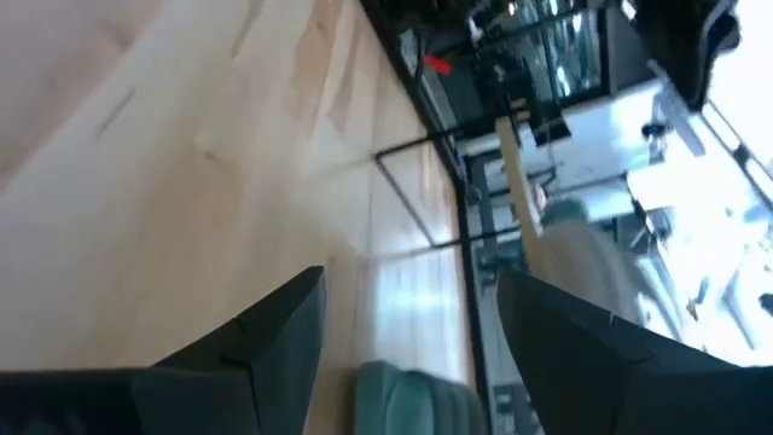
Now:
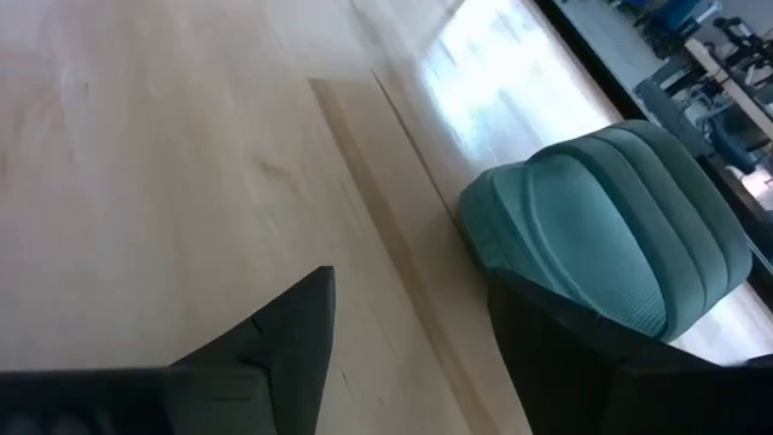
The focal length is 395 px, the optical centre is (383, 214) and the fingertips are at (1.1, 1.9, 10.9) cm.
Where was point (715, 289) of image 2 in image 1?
out of view
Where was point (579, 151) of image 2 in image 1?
[432, 384]
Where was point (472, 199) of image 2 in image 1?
[367, 373]
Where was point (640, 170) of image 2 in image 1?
[455, 417]
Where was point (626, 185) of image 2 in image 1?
[444, 421]
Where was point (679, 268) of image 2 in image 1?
out of view
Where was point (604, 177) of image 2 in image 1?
[436, 408]
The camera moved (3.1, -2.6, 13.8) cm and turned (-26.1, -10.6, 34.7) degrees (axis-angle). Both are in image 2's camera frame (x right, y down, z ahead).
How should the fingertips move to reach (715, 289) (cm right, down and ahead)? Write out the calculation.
In image 1: out of view, so can't triangulate
Depth ≈ 14.7 cm
Right of the camera = (x − centre x) × depth ÷ focal length = (715 − 383) × 14.7 ÷ 395 = 12.4 cm
Down from the camera = (y − centre y) × depth ÷ focal length = (289 − 214) × 14.7 ÷ 395 = 2.8 cm
Offset = (right, down, depth) − fingertips = (12.4, 2.8, 14.7) − (1.1, 1.9, 10.9) = (11.3, 0.9, 3.8) cm
Between the fingers? no
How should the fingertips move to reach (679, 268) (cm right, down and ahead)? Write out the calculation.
In image 1: out of view, so can't triangulate
Depth ≈ 14.0 cm
Right of the camera = (x − centre x) × depth ÷ focal length = (679 − 383) × 14.0 ÷ 395 = 10.5 cm
Down from the camera = (y − centre y) × depth ÷ focal length = (268 − 214) × 14.0 ÷ 395 = 1.9 cm
Offset = (right, down, depth) − fingertips = (10.5, 1.9, 14.0) − (1.1, 1.9, 10.9) = (9.4, 0.0, 3.1) cm
Between the fingers? no
